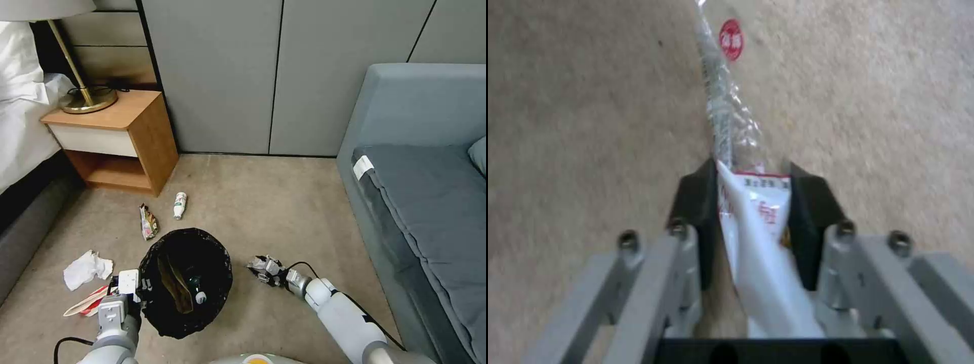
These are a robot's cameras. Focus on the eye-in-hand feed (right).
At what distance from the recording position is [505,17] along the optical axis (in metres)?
0.134

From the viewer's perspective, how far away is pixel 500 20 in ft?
0.438
